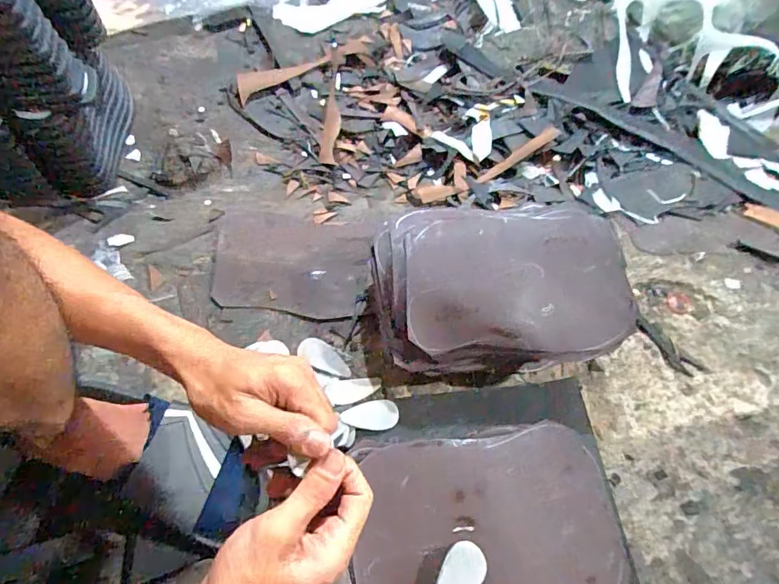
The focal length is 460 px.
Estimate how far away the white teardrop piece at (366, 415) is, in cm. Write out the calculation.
Edge pixels: (340, 420), (398, 411)
Actual size ~ 6.9 cm
Apparent size = sqrt((398 - 340)**2 + (420 - 411)**2) = 59 px
Distance from the camera = focal length * actual size / apparent size = 460 * 6.9 / 59 = 53.8 cm
